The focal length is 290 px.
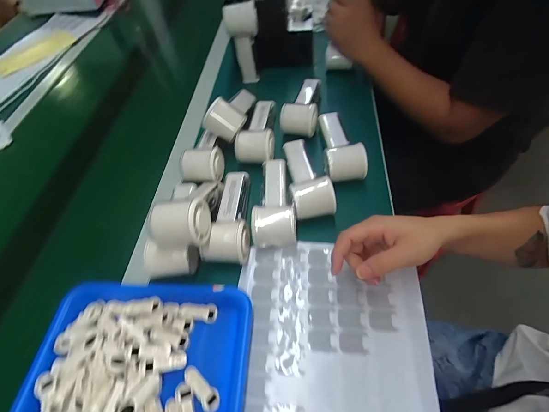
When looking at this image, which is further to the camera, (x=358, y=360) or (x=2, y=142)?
(x=2, y=142)

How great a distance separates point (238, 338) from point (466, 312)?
0.761m

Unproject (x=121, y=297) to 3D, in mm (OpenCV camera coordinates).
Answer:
(-205, 123, 389)

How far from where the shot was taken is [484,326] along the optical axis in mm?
798

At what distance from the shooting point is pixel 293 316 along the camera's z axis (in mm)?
366

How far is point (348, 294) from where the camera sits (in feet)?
1.230

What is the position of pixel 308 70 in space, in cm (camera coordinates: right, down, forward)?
(8.1, -31.9, 68.7)

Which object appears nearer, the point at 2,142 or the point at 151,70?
the point at 2,142

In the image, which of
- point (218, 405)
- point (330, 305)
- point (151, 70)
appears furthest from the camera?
point (151, 70)

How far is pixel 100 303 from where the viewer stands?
387 millimetres

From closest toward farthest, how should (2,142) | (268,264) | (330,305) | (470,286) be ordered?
(330,305), (268,264), (2,142), (470,286)

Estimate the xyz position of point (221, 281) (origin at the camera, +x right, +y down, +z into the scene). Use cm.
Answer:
(-7.3, 10.5, 40.5)

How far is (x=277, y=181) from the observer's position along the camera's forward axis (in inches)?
17.71

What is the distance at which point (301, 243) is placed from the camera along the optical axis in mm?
420

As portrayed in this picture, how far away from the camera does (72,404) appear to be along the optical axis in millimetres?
306

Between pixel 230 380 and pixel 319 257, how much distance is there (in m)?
0.184

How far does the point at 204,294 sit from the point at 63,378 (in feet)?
0.578

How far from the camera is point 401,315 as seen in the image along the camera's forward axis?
353 mm

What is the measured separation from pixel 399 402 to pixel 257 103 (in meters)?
0.520

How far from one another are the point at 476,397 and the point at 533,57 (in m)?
0.508

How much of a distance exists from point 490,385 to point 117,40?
4.760ft

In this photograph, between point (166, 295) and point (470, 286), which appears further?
point (470, 286)

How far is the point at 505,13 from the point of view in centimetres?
42.3
